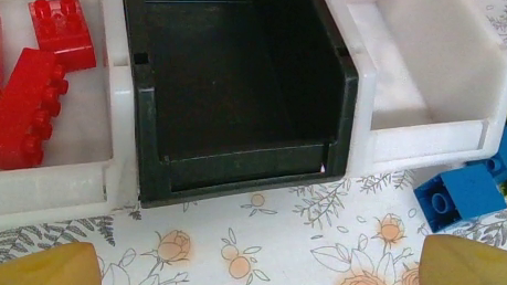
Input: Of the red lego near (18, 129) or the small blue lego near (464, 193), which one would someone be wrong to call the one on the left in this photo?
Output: the small blue lego
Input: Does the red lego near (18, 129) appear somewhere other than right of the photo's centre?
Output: yes
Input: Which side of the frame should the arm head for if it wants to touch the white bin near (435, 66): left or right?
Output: right
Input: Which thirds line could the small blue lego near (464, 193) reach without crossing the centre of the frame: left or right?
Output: right
